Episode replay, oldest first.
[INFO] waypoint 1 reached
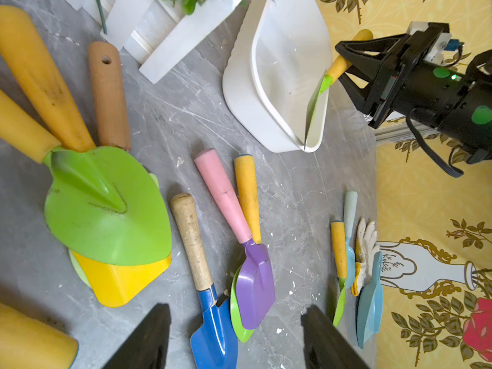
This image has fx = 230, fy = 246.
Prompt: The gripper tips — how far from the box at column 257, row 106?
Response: ~8.6 inches

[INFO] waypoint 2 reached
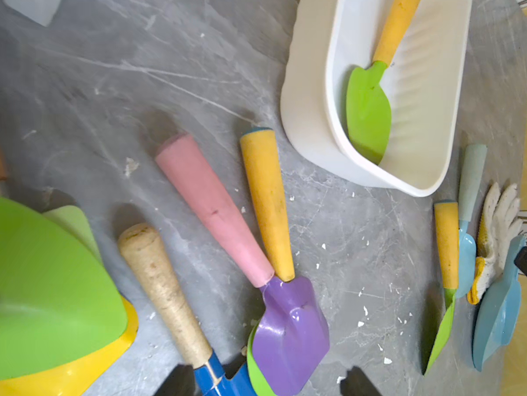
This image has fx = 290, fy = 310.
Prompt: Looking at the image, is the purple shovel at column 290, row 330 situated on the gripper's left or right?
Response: Right

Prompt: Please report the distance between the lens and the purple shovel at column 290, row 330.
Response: ~8.2 inches

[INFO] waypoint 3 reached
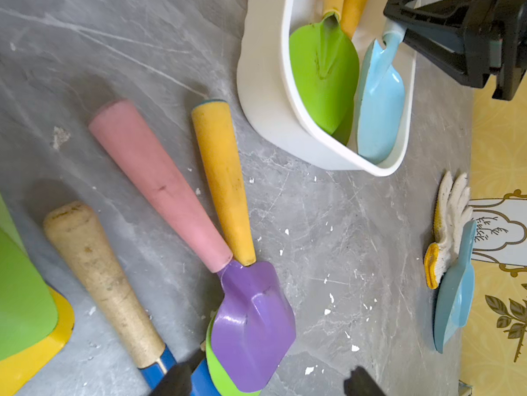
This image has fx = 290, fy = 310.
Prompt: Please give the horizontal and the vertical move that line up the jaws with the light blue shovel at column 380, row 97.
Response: Right by 4.0 inches / up by 2.3 inches

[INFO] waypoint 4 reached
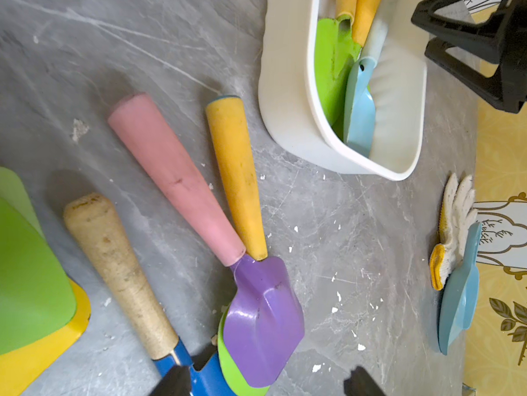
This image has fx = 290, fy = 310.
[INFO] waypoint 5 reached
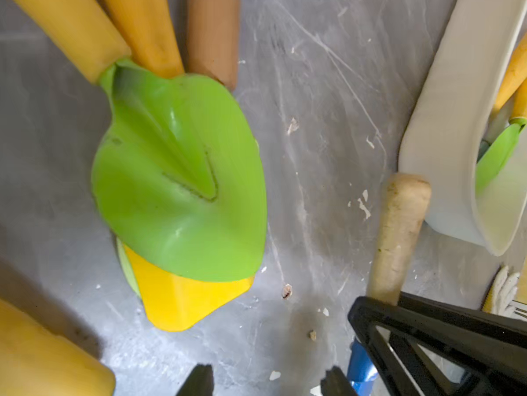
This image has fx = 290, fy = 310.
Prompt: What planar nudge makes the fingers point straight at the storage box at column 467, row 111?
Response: Right by 5.9 inches / up by 2.2 inches

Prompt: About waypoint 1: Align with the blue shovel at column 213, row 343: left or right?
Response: Left

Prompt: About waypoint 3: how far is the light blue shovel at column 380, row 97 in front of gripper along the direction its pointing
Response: ~8.2 inches

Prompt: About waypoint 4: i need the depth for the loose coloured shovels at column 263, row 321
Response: ~7.7 inches

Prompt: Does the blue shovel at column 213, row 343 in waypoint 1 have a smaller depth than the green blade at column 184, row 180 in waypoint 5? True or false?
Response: False

